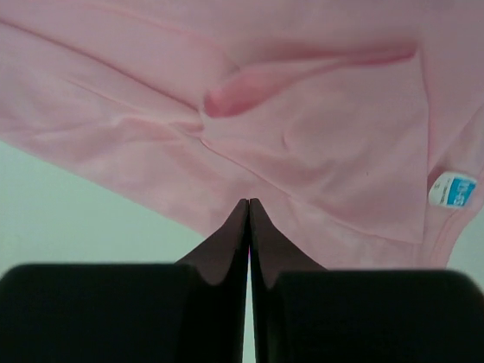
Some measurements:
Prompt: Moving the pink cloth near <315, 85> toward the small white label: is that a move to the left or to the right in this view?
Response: right

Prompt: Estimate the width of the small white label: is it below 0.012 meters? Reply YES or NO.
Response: NO

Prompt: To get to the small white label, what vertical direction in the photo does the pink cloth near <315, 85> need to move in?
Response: down

